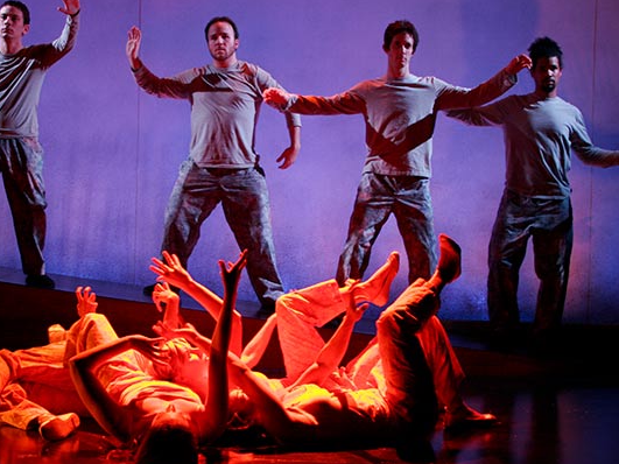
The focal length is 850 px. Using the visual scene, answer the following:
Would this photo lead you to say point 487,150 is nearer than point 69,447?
No

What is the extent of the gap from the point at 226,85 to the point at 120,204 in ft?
6.04

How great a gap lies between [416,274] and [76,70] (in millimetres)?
3396

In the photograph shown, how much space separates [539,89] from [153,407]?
3.85 m

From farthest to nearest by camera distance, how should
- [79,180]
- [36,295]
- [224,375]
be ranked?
[79,180] → [36,295] → [224,375]

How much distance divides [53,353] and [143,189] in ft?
10.9

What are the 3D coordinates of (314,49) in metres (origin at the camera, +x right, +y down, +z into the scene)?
(0.04, -1.51, 7.09)

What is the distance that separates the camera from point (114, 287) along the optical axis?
6.07 metres

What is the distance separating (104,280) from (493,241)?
315 cm

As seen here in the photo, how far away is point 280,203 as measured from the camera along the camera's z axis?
7.12 m

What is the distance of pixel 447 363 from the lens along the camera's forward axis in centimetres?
359

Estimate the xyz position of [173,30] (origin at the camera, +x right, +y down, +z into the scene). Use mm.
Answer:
(-1133, -1670, 7071)

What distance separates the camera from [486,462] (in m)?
3.20

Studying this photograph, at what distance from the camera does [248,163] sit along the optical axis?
5601 millimetres

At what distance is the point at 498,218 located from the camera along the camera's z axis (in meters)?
5.82

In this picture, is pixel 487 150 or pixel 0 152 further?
pixel 487 150

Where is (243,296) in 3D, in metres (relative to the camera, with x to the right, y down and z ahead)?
(-0.56, 0.54, 7.15)

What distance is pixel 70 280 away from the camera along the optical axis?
6.14m

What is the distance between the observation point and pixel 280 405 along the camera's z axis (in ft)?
10.3

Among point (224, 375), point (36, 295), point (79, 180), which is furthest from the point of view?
point (79, 180)

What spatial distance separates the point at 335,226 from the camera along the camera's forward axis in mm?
7135

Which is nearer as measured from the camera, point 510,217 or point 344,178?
point 510,217

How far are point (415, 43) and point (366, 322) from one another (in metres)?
1.91
